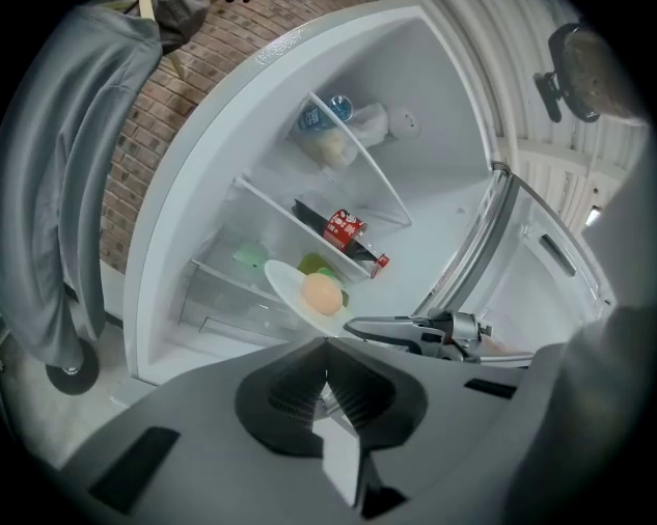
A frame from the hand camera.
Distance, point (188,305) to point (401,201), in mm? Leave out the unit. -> 525
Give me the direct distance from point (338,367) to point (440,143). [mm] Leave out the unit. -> 540
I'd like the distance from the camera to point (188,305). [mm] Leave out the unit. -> 230
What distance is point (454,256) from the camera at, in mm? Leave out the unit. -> 306
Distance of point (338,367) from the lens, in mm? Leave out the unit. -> 91
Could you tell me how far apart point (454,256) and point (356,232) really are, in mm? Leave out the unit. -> 241
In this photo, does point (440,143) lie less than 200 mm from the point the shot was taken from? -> no
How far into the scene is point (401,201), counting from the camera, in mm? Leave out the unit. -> 366
